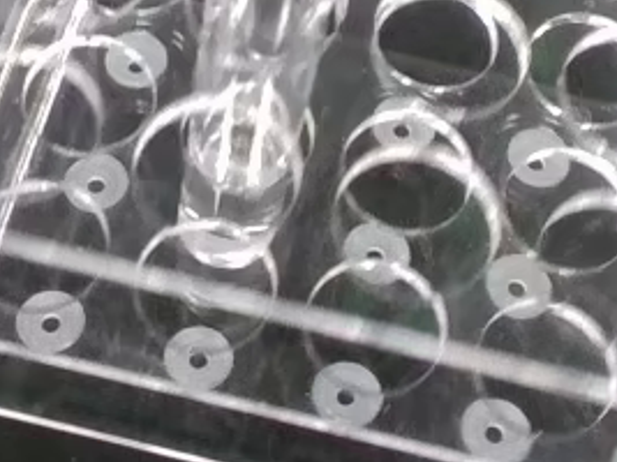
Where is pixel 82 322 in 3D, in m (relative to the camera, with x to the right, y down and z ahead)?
(-0.036, 0.014, 0.223)

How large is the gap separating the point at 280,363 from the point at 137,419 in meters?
0.024

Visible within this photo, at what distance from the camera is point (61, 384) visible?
22.2cm

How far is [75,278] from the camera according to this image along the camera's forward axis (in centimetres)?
22.5

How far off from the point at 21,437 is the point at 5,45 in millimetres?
65

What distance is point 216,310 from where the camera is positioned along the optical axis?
8.90 inches

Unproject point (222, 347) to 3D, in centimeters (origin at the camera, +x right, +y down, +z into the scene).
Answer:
(-1.3, 1.8, 22.4)

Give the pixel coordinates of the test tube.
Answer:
(250, 49)

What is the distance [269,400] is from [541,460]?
4.3 cm

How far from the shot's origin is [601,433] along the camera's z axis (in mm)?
226

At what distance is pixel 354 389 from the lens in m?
0.224

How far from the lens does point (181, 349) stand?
0.734ft

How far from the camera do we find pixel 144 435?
22.1 centimetres

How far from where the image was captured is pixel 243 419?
0.223 metres

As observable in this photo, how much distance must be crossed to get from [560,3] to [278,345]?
0.072 meters
